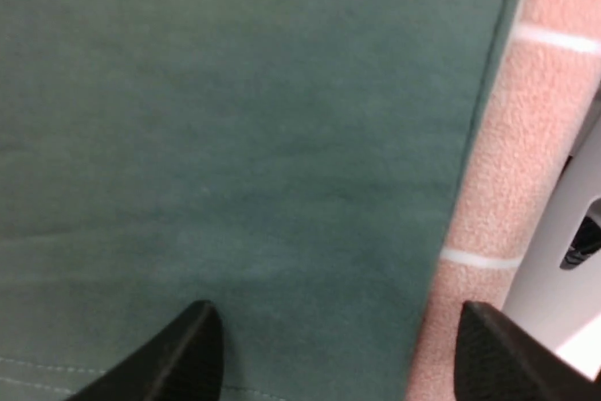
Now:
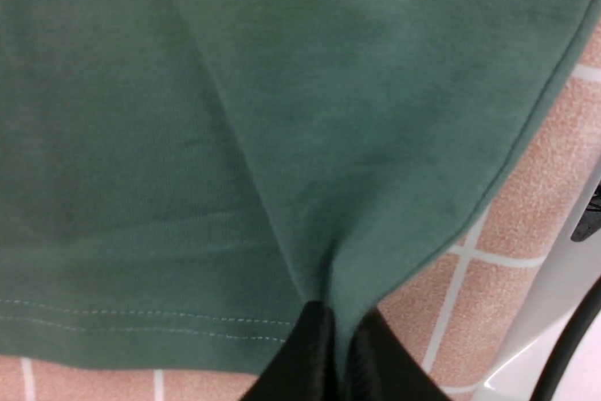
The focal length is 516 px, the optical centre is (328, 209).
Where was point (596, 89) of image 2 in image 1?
[570, 59]
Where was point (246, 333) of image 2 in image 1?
hidden
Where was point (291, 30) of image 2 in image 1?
out of view
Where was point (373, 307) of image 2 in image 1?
on the gripper
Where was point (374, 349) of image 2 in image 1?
on the gripper
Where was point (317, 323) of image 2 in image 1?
on the gripper
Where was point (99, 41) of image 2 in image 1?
out of view
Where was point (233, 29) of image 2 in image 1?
out of view
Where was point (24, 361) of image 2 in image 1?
out of view
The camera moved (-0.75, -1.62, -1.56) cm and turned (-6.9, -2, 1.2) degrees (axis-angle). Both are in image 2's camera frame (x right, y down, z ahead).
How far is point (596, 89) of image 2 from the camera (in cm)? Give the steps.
In image 1: (570, 59)
Lens distortion: small
Without the rotation = (570, 59) rotated by (6.9, 2, -1.2) degrees = (600, -20)
Disparity in y = -20 − 89 = -109 px
Pixels from centre = -20 − 209 = -229 px
Depth = (focal length × move down − pixels from centre × move ahead) ÷ disparity = (516 × (-1.62) − (-229) × (-1.56)) ÷ (-109) = (-835.92 − 357.24) ÷ (-109) = -1193.16 ÷ (-109) = 10.9 cm
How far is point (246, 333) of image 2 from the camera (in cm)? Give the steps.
In image 1: hidden, so can't triangulate
Estimated depth ≈ 15.2 cm
